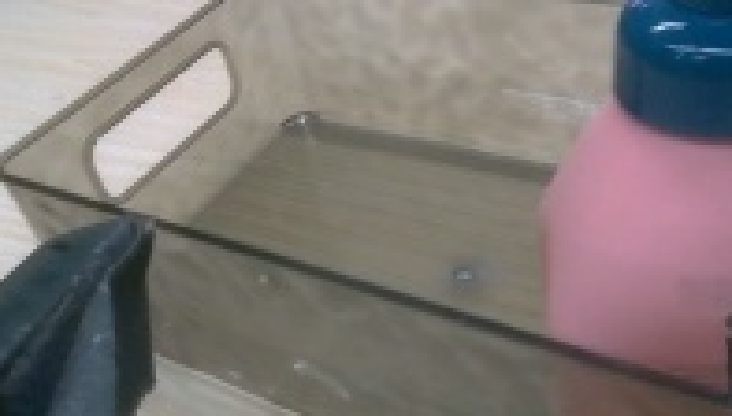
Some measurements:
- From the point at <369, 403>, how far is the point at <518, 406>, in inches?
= 2.1
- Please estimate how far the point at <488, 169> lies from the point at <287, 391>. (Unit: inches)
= 5.4
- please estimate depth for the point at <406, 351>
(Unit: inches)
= 7.8
